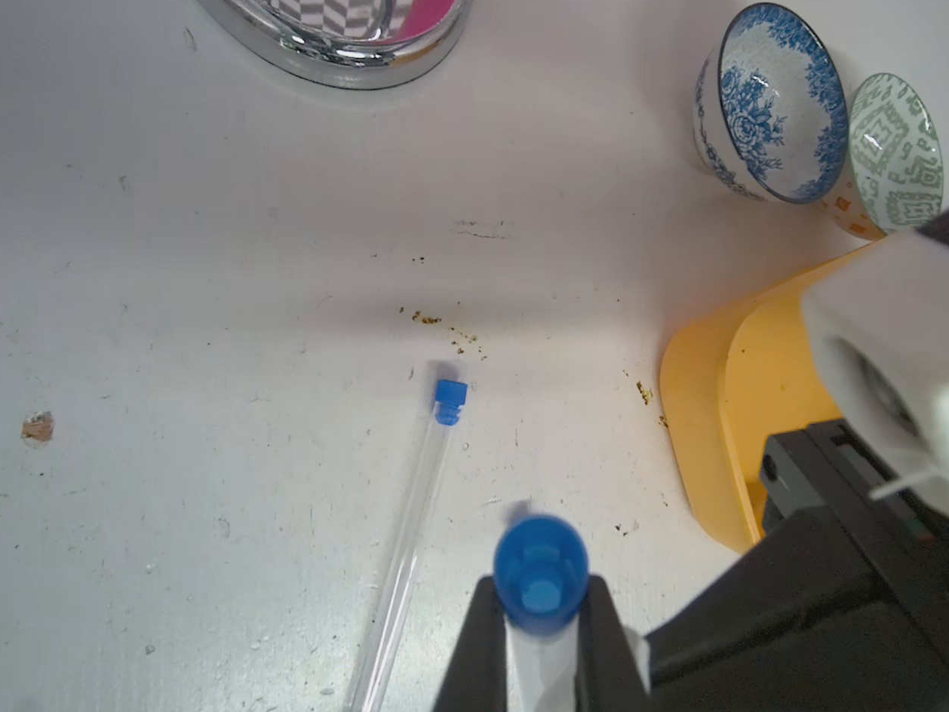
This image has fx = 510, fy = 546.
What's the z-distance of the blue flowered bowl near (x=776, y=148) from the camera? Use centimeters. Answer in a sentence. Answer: The depth of the blue flowered bowl near (x=776, y=148) is 38 cm.
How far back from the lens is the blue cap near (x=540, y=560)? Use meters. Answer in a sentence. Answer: The blue cap near (x=540, y=560) appears at a camera distance of 0.09 m.
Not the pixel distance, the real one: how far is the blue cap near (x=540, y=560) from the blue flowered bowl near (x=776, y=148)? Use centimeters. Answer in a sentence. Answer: The actual distance between the blue cap near (x=540, y=560) and the blue flowered bowl near (x=776, y=148) is close to 38 cm.
